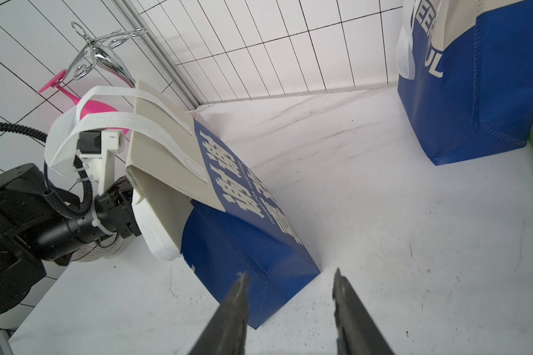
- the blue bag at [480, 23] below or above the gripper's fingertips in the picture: above
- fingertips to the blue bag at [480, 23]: right by 182 millimetres / up by 93 millimetres / forward by 195 millimetres
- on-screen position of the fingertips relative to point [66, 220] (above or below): below
